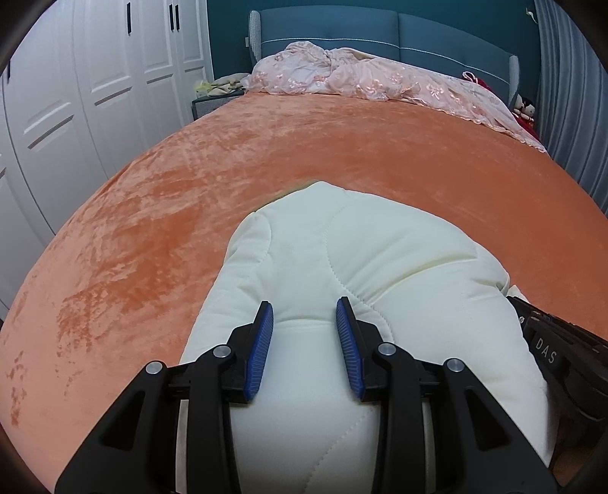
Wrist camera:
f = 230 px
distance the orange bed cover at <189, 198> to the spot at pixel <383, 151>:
0.350 metres
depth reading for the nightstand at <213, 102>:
1.290 metres
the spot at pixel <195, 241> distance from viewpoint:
0.233 metres
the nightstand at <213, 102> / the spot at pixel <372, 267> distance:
1.668 metres
